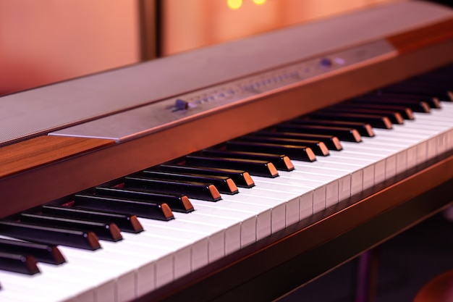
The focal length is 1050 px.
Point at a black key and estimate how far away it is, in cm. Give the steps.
Location: (75, 224)
Opposite edges: (20, 215), (120, 233)
Apparent size = √((120 − 20)² + (233 − 215)²) = 102 px
Real size ≈ 8.1 cm
Depth = focal length × real size ÷ apparent size = 1050 × 8.1 ÷ 102 = 83.4 cm
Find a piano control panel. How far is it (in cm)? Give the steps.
Location: (226, 95)
Opposite edges: (53, 132), (391, 48)
Apparent size = √((391 − 53)² + (132 − 48)²) = 348 px
Real size ≈ 35.9 cm
Depth = focal length × real size ÷ apparent size = 1050 × 35.9 ÷ 348 = 108.3 cm
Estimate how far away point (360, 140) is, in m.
1.08
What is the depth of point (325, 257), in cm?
96.3
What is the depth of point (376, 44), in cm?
133.4
